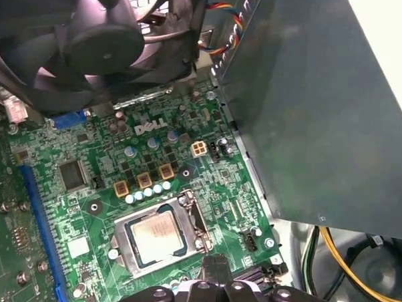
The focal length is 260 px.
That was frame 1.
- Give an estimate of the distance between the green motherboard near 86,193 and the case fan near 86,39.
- 12.9 cm
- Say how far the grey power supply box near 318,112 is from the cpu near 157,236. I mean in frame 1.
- 14.0 cm
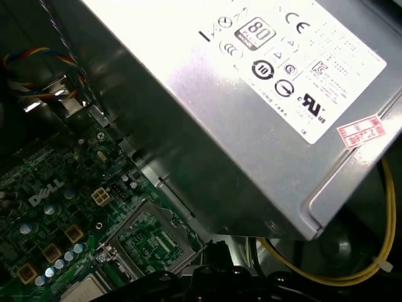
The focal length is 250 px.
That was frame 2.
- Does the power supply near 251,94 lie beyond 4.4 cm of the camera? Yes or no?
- Yes
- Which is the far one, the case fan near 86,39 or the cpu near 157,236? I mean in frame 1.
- The cpu
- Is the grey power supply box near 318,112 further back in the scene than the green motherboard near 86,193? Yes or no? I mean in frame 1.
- No
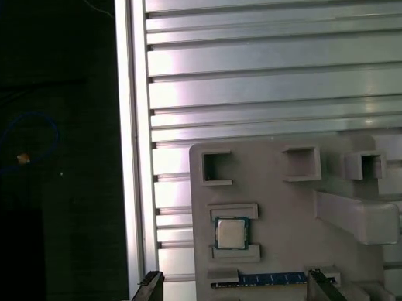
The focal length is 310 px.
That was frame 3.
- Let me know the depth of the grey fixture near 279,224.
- 34.9 cm
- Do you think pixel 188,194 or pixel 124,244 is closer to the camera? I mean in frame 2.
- Pixel 188,194
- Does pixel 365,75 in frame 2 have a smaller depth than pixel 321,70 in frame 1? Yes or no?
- Yes
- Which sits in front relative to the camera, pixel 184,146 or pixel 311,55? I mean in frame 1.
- Pixel 311,55
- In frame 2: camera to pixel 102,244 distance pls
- 17.8 cm
